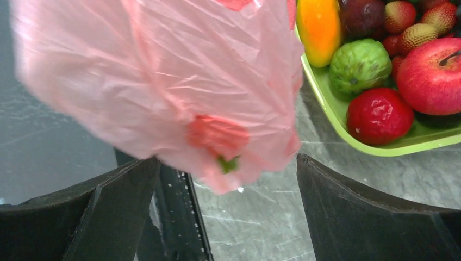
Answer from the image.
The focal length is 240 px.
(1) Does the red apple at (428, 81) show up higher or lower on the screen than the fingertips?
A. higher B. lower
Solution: A. higher
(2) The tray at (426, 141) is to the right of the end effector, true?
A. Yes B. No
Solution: A. Yes
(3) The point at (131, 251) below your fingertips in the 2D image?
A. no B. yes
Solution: B. yes
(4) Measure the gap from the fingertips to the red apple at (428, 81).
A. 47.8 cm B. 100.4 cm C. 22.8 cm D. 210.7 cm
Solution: C. 22.8 cm
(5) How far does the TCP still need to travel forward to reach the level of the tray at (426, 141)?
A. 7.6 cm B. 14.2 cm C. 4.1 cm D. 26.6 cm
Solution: A. 7.6 cm
